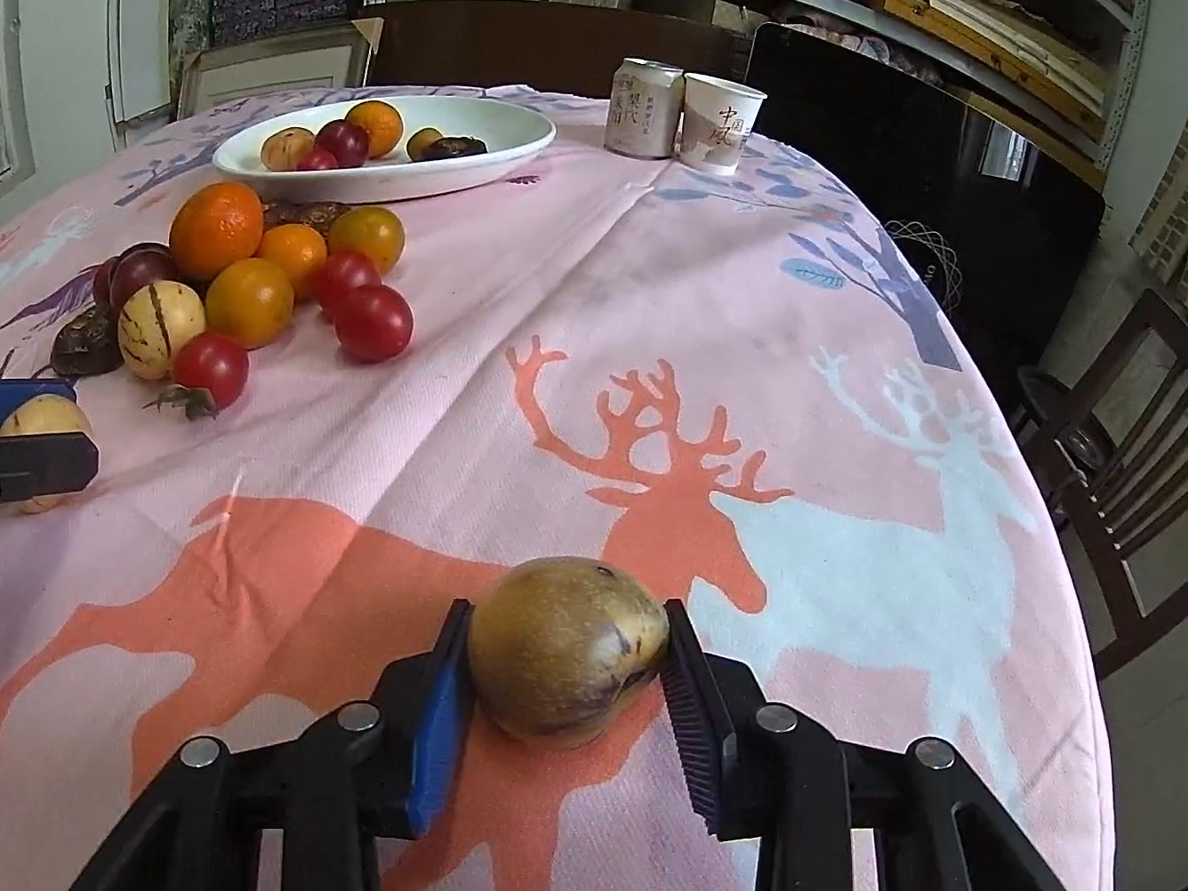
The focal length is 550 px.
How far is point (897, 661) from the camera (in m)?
0.129
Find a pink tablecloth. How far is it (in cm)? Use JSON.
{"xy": [744, 297], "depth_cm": 24.5}
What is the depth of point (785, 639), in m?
0.134
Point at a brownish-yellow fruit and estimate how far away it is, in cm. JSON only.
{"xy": [566, 649], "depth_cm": 9.1}
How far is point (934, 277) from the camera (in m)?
1.000
